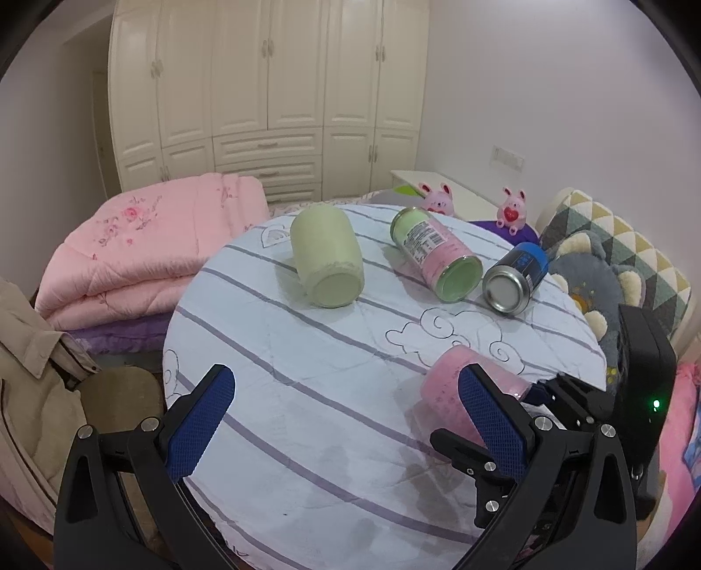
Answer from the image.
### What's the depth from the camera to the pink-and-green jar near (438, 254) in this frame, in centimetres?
28.2 centimeters

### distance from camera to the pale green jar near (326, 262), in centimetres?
25.6 centimeters

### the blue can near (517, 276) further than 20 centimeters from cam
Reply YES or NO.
YES

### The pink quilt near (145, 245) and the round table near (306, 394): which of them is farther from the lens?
the pink quilt

